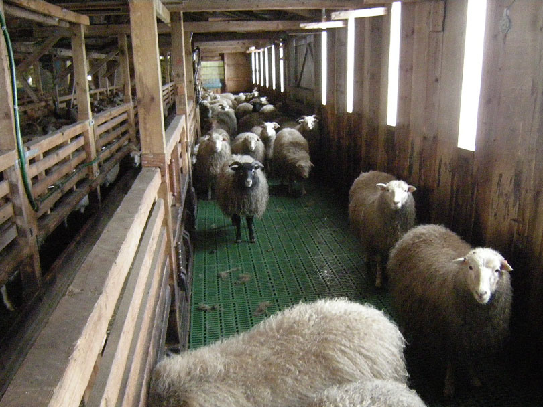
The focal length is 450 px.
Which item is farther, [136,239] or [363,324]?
[363,324]

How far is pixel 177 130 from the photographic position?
538 cm

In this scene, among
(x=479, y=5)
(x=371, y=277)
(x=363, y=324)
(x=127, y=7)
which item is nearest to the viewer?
(x=363, y=324)

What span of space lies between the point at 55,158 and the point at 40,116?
520 centimetres

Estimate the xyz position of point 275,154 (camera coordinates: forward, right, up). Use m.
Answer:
(9.23, 0.08, 1.00)

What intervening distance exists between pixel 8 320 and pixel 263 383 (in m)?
2.00

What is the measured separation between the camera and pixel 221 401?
6.75 ft

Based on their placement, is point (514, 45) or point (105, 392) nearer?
point (105, 392)

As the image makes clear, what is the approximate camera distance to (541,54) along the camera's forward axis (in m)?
3.23

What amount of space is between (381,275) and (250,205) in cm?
216

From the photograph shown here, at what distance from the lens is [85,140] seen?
546 centimetres

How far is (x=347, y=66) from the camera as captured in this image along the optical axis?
26.6 feet

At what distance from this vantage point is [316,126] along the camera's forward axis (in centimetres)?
996

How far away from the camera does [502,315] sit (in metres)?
3.21

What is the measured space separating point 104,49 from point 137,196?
1155 centimetres

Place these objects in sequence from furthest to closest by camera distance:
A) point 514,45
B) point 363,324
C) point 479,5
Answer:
point 479,5
point 514,45
point 363,324

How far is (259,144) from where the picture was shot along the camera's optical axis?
31.2ft

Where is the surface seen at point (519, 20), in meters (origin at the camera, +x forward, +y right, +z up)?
(3.46, 1.89, 1.40)

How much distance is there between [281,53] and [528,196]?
1509cm

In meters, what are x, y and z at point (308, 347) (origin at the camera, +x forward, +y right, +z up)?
(2.50, 0.21, -0.80)

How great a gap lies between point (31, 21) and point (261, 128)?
19.6 feet

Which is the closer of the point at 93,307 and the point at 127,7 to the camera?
the point at 93,307

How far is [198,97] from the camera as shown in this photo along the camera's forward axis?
15297 millimetres
